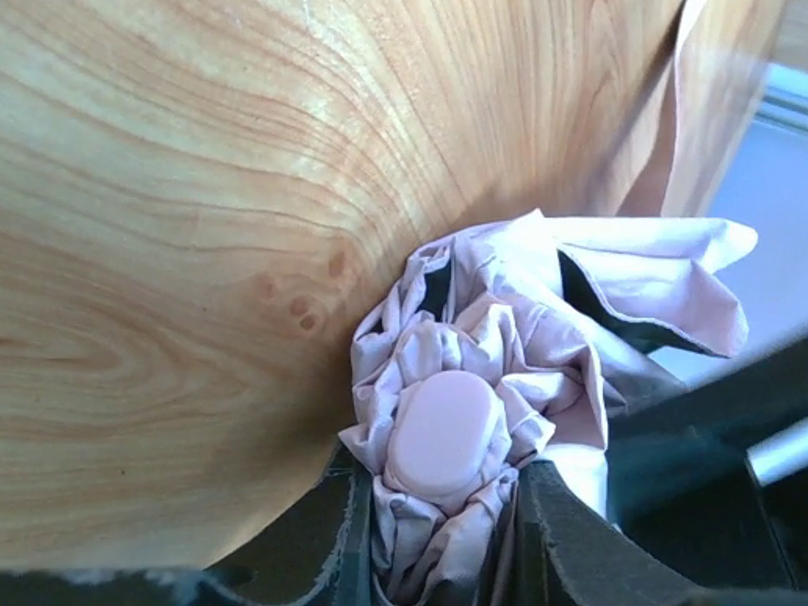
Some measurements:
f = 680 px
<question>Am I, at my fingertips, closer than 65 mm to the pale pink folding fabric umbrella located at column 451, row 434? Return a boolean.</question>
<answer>True</answer>
